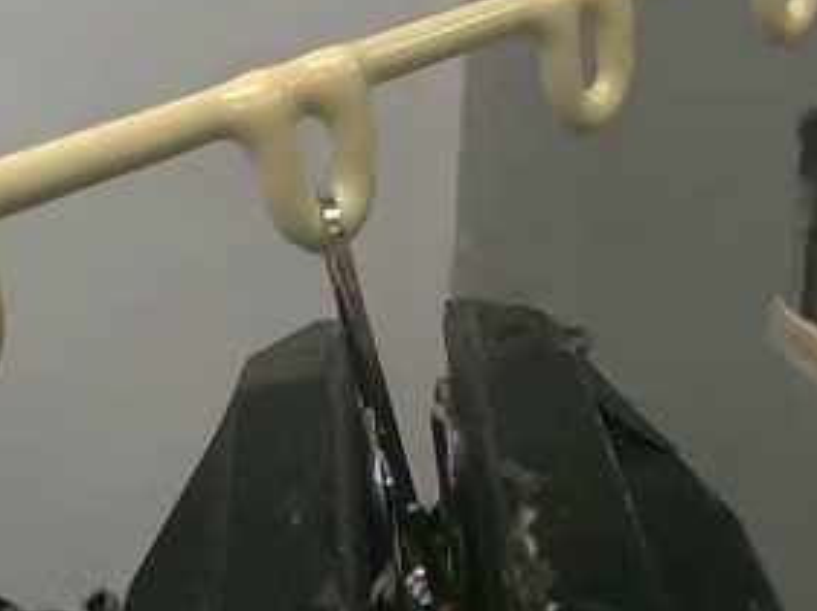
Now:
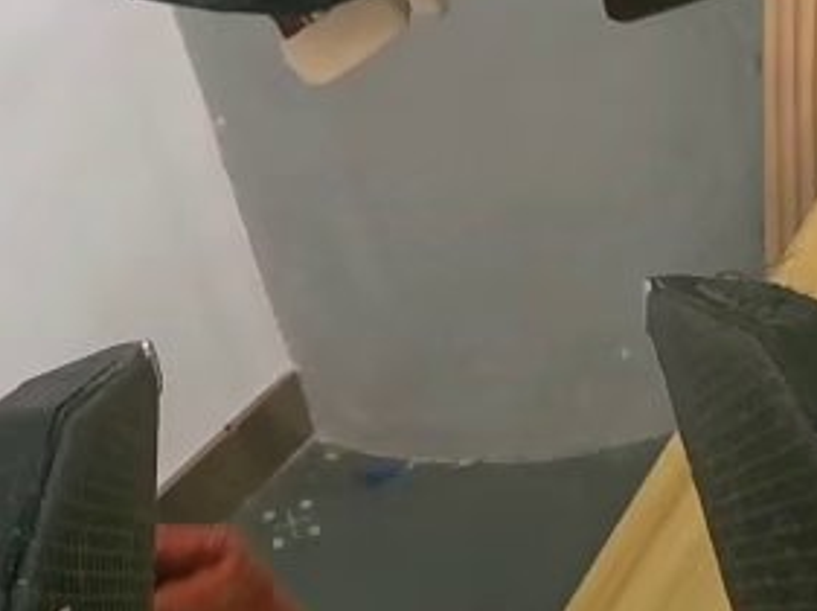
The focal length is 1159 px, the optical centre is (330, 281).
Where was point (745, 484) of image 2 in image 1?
on the gripper
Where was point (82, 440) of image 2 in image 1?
on the gripper
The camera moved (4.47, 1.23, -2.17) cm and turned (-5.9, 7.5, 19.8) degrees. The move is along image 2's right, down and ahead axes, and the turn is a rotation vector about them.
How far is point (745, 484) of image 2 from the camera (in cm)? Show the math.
In image 1: it moves with the camera, so can't triangulate
Estimated depth ≈ 8.6 cm
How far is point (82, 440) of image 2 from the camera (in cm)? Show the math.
In image 1: it moves with the camera, so can't triangulate
Estimated depth ≈ 8.3 cm
